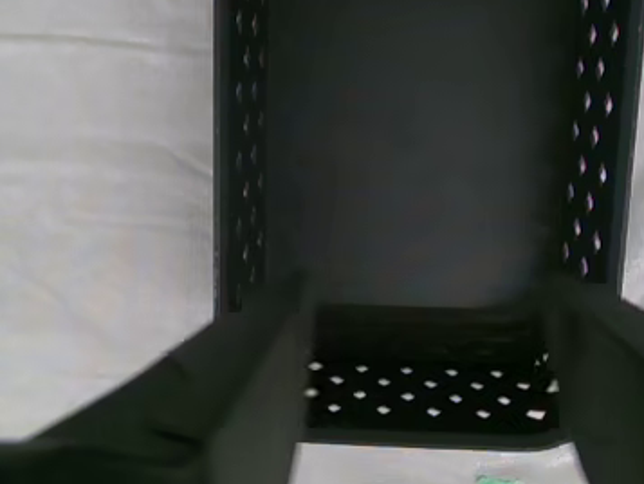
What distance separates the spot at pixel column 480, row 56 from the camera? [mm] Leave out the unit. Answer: 269
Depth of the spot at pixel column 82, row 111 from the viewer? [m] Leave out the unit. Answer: 0.295
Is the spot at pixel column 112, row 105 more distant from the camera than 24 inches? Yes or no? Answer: no
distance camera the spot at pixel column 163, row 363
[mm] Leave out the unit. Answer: 74
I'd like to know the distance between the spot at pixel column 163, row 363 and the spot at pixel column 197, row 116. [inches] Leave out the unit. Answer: 9.0
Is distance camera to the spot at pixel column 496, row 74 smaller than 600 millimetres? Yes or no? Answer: yes
